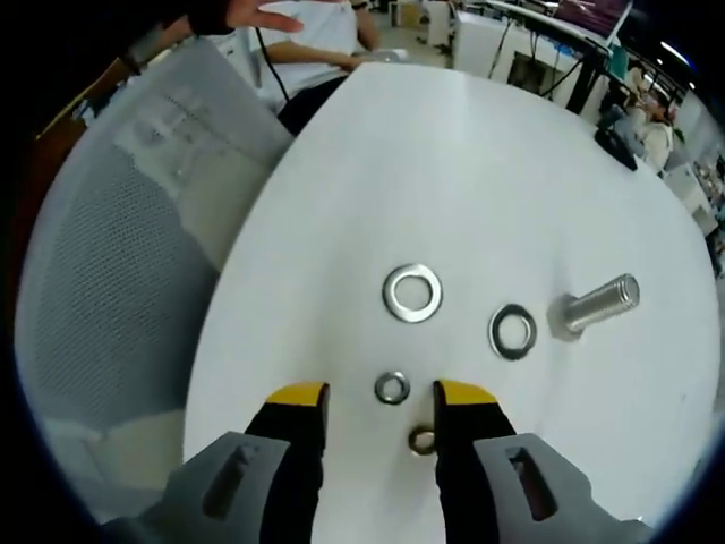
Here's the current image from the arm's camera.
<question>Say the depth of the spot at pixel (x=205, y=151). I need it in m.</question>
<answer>It's roughly 0.156 m from the lens.</answer>
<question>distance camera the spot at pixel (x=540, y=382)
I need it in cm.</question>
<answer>Approximately 11.3 cm.</answer>
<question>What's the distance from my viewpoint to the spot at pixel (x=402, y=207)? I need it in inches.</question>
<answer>I'd estimate 6.4 in.</answer>
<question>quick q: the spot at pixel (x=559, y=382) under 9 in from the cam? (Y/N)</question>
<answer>Y</answer>
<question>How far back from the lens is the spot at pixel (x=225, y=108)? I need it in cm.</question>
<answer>Roughly 15.7 cm from the viewpoint.</answer>
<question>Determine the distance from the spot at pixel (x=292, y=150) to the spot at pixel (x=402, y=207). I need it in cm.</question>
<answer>I'd say 12.6 cm.</answer>
